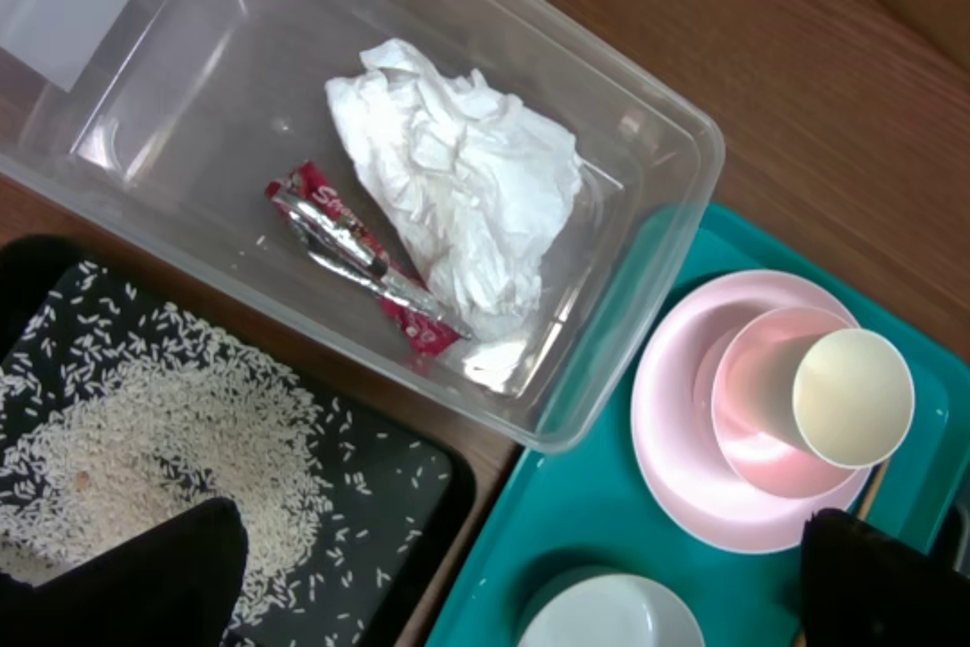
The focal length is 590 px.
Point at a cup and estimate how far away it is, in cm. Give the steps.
Location: (818, 387)
Edges: (792, 446), (846, 325)
Span in the image = sqrt((846 - 792)^2 + (446 - 325)^2) = 133 px
Real span ≈ 7.2 cm
Depth = focal length * real span / span in the image = 590 * 7.2 / 133 = 31.9 cm
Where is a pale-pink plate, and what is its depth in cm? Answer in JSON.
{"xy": [742, 520], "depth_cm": 39.5}
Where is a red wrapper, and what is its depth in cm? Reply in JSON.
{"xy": [430, 335], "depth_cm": 34.3}
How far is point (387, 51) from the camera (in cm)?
32.0
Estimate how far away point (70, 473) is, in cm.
31.9
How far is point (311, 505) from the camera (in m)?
0.345
